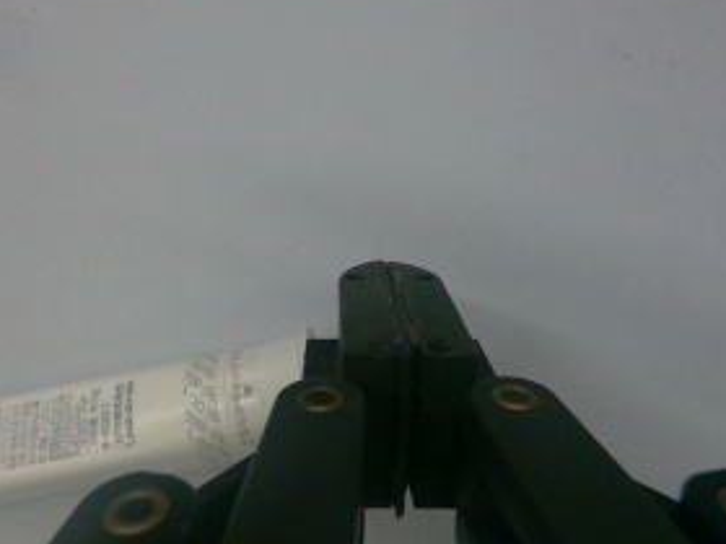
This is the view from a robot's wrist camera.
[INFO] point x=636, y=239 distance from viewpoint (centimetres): 14
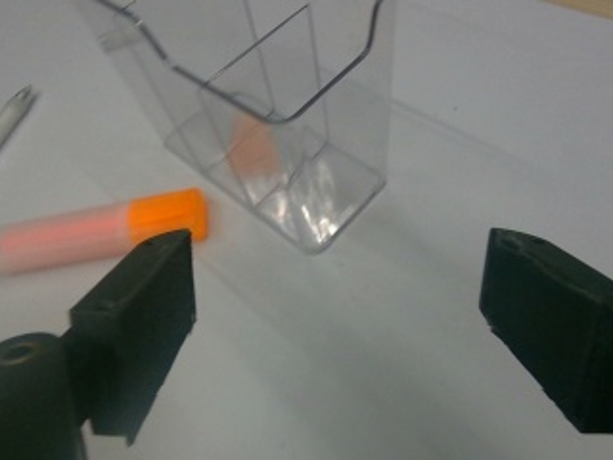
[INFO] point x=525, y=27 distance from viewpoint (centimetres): 26
